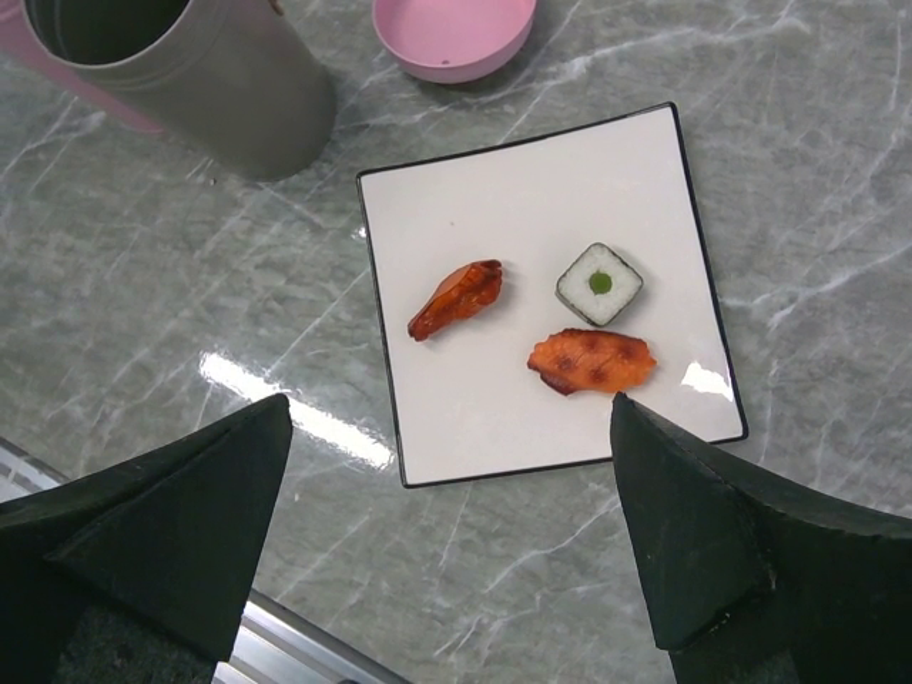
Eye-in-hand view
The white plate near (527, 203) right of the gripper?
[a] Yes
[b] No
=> a
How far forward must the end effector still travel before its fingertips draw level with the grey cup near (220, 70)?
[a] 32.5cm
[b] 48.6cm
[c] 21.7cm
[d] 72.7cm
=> c
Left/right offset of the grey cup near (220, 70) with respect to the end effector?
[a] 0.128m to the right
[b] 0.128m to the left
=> b
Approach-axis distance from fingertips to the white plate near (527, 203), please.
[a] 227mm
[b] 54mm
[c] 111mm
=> a
